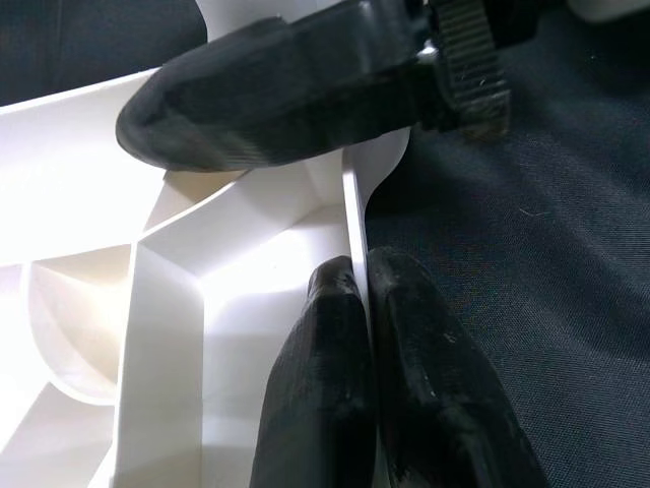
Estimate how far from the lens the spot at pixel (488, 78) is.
I'd estimate 6.8 cm.
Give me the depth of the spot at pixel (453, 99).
6.9 cm from the camera.
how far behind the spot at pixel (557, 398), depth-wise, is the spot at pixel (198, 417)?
Roughly 2.2 cm farther from the camera.
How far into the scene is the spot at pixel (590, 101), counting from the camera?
Estimated at 13.6 cm.
